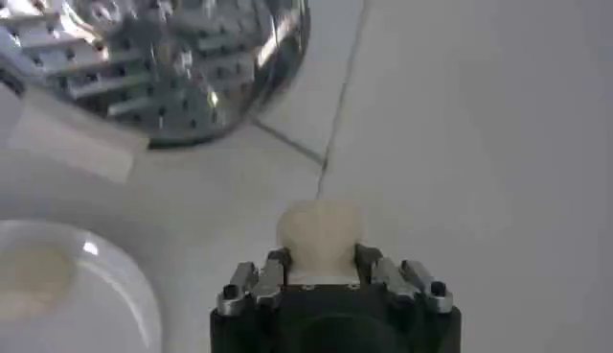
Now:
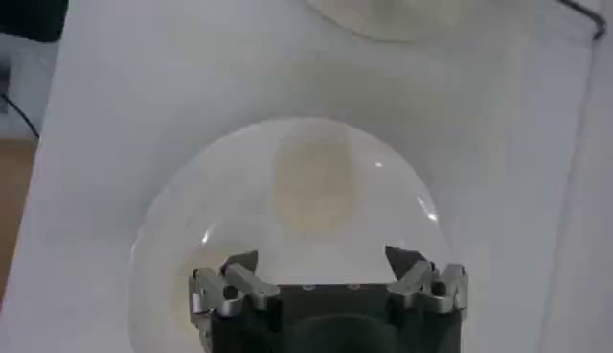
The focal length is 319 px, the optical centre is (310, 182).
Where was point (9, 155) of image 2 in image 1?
out of view
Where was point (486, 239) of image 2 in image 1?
[206, 312]
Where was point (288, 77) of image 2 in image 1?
[11, 174]
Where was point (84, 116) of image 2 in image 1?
out of view
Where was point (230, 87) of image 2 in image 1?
out of view
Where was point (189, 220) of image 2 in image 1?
out of view
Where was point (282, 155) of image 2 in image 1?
out of view
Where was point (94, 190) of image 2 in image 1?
out of view
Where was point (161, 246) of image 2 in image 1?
out of view
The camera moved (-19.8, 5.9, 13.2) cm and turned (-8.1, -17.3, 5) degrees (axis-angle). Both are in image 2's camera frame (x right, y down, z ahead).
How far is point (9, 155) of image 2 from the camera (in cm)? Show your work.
In image 1: out of view, so can't triangulate
Depth by eye ≈ 75.9 cm
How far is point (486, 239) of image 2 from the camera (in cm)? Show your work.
In image 1: (206, 312)
Lens distortion: small
Corrected for the turn = (206, 312) rotated by (8.1, 17.3, -5) degrees = (317, 261)
Disparity in x = 317 - 486 = -169 px
Pixels from centre = 317 - 310 = 7 px
Depth = (focal length * move right - pixels from centre * move ahead) / disparity = (319 * (-19.8) - 7 * 13.2) / (-169) = (-6316.2 - 92.4) / (-169) = -6408.6 / (-169) = 37.9 cm
